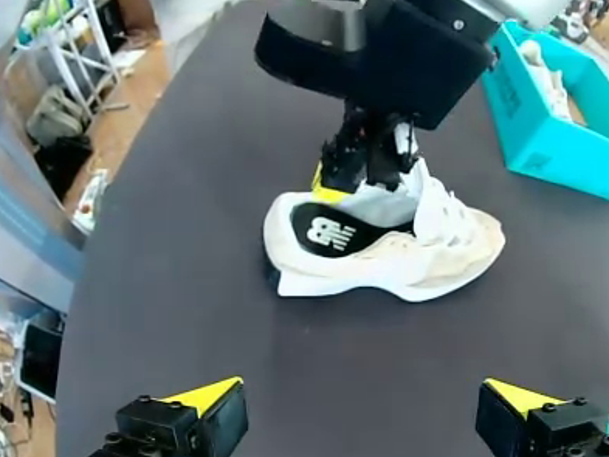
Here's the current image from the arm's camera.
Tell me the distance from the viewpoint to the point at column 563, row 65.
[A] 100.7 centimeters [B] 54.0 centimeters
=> B
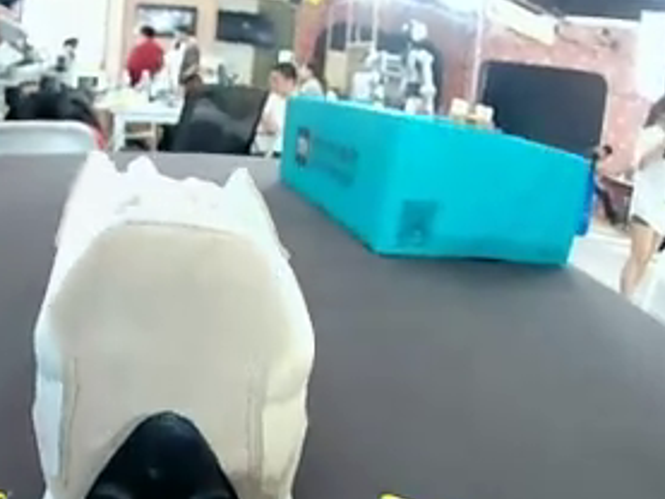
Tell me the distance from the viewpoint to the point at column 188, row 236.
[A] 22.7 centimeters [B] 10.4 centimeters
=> B
